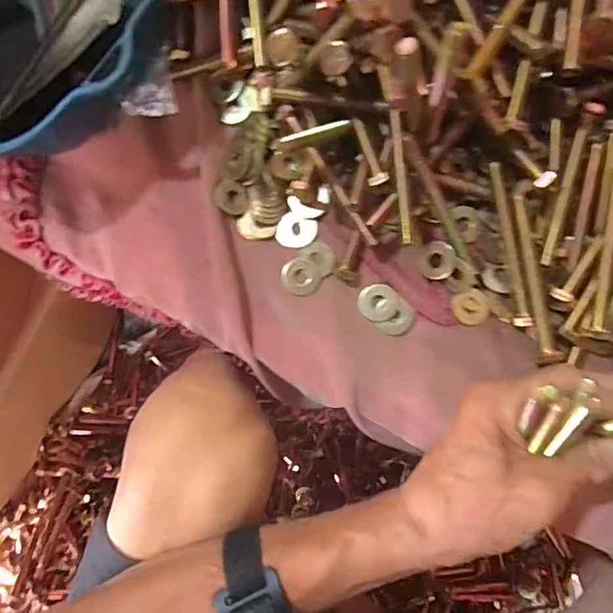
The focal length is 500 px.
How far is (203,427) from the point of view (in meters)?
0.314

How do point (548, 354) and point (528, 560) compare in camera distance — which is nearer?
point (548, 354)

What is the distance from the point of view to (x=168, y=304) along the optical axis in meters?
0.349

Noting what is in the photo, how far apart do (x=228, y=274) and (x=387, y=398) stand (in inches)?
5.29

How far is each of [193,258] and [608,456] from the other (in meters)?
0.268

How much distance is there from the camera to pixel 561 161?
12.67 inches

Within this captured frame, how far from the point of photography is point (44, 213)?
35.0 centimetres

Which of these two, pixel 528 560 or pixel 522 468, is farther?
pixel 528 560

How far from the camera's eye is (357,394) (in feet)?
1.101

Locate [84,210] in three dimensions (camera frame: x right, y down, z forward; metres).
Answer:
(-0.155, -0.067, 0.352)

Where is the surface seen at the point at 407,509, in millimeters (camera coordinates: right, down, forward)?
(54, 109, 270)

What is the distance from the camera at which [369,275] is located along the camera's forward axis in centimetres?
33.9

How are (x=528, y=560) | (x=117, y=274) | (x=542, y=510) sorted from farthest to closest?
(x=528, y=560)
(x=117, y=274)
(x=542, y=510)

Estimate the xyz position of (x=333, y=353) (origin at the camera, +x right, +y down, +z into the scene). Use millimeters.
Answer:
(18, 31, 338)

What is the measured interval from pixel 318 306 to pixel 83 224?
0.173 metres

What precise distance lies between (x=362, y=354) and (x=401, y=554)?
0.123m

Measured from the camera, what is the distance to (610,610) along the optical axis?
0.446 meters

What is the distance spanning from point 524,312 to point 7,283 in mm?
537

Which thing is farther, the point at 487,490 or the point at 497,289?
the point at 497,289

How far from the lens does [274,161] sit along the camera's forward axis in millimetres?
334

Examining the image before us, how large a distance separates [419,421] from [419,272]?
0.098 meters

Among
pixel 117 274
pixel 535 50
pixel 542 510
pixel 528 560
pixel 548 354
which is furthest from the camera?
pixel 528 560

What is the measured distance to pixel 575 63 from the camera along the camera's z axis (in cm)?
27.3
